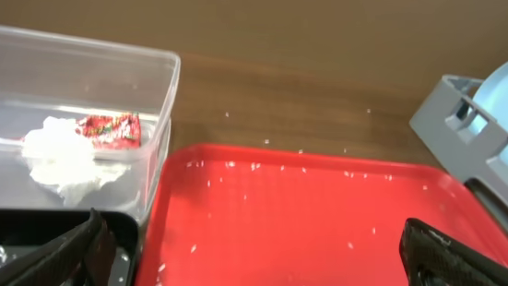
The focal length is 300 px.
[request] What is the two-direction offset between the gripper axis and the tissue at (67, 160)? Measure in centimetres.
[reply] 14.5 centimetres left, 5.0 centimetres down.
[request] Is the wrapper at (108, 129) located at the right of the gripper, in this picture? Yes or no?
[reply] No.
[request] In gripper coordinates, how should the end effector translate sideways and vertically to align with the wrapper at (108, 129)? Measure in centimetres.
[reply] 17.6 centimetres left, 8.4 centimetres down.
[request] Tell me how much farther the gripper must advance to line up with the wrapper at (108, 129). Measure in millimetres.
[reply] 244 millimetres.
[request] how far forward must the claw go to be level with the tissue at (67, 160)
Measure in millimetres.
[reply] 121 millimetres.
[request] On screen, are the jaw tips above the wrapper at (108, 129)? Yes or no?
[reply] No.
